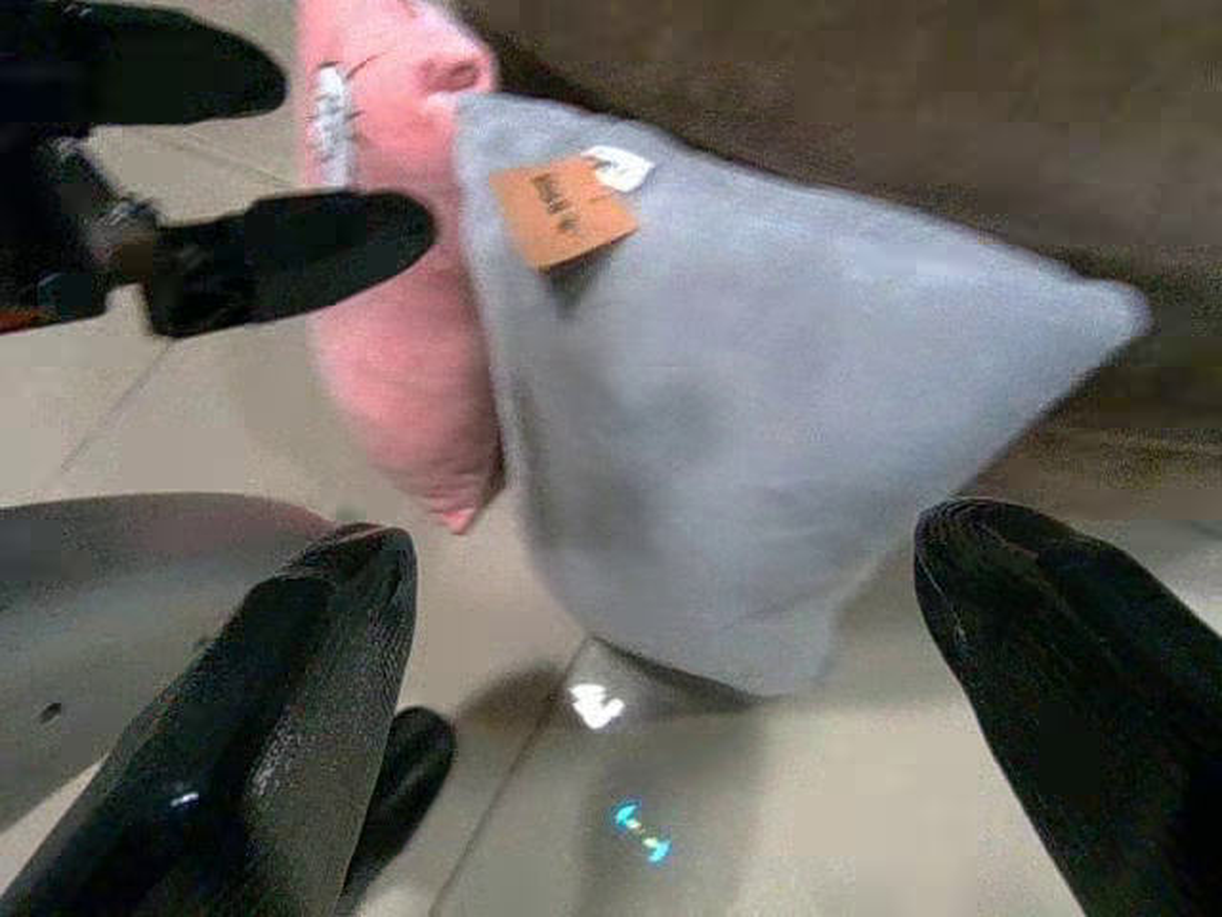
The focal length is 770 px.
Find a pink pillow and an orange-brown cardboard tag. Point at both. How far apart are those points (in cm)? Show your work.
Pink pillow: at (384, 65), depth ≈ 44.5 cm
Orange-brown cardboard tag: at (562, 214), depth ≈ 30.4 cm
Offset across the image ≈ 17.2 cm
Depth offset = 44.5 - 30.4 = 14.1 cm
Total distance = √(offset across the image² + depth offset²) = √(17.2² + 14.1²) = 22.2 cm
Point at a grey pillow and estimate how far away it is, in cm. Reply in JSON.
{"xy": [739, 396], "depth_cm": 29.8}
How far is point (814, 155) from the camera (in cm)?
32.2
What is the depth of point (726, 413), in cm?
30.3
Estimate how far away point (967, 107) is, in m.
0.295
